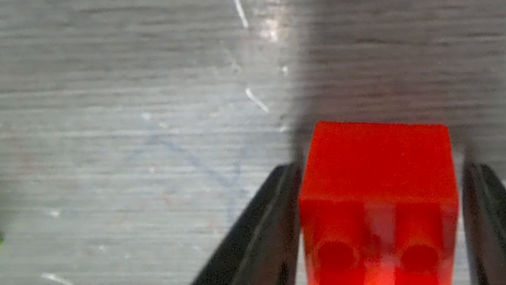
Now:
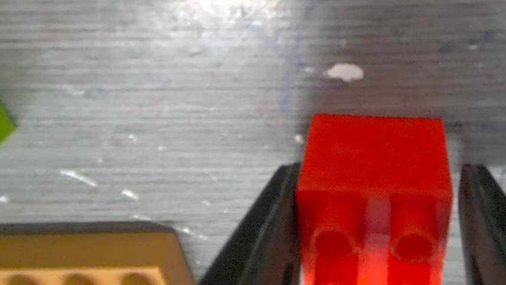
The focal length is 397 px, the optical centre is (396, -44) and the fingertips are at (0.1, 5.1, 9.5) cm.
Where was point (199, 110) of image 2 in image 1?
[158, 226]
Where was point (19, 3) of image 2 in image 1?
[1, 146]
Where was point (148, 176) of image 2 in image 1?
[117, 278]
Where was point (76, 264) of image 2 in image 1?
out of view
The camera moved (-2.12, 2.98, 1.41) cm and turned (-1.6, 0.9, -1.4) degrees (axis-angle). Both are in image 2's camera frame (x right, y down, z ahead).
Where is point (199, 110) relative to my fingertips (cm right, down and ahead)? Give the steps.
In image 1: (158, 226)
Lens distortion: small, but non-square pixels can throw off triangulation
Depth by eye: about 9.3 cm
Right of the camera: about -4.6 cm
Down from the camera: about 3.3 cm
From the fingertips = (right, down, depth) - fingertips = (-4.6, 3.3, 9.3) - (0.1, 5.1, 9.5) = (-4.7, -1.8, -0.2) cm
Between the fingers? maybe
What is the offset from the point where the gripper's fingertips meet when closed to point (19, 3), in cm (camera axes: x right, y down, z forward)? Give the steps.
In image 1: (1, 146)
Lens distortion: small, but non-square pixels can throw off triangulation
Depth by eye: about 8.3 cm
Right of the camera = (x - centre x) * depth / focal length = (19 - 396) * 8.3 / 397 = -7.9 cm
Down from the camera = (y - centre y) * depth / focal length = (3 - (-44)) * 8.3 / 397 = 1.0 cm
From the fingertips = (right, down, depth) - fingertips = (-7.9, 1.0, 8.3) - (0.1, 5.1, 9.5) = (-8.0, -4.1, -1.2) cm
Between the fingers? no
